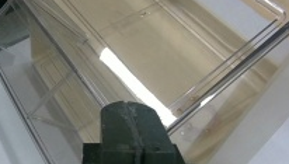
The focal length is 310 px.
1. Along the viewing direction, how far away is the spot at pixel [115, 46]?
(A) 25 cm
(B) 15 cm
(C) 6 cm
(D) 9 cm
(A) 25 cm
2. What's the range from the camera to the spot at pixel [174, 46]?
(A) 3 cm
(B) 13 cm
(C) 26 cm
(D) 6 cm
(C) 26 cm
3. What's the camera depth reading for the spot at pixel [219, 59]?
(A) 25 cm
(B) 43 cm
(A) 25 cm
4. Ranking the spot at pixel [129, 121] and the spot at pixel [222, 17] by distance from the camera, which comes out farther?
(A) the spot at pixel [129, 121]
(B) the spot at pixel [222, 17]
(B) the spot at pixel [222, 17]
